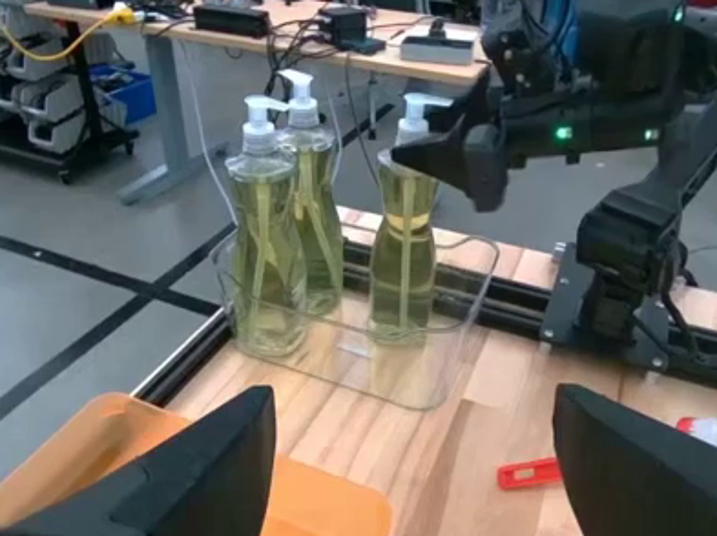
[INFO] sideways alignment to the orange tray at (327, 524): 0.040 m left
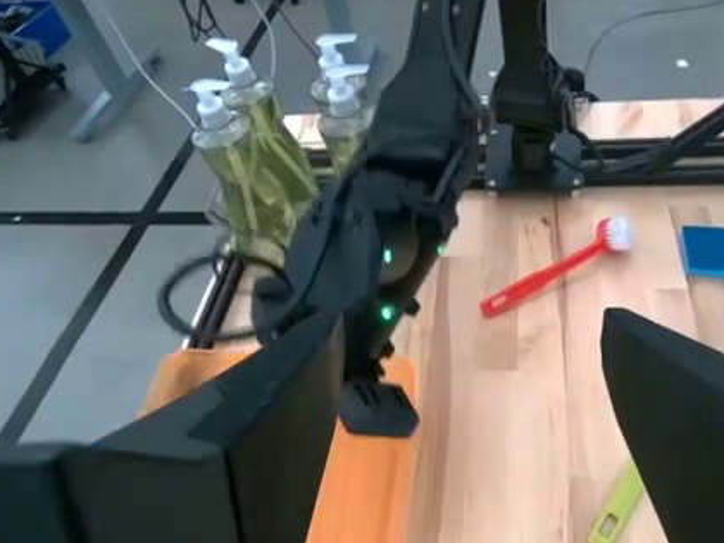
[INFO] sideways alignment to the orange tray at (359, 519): 0.071 m left
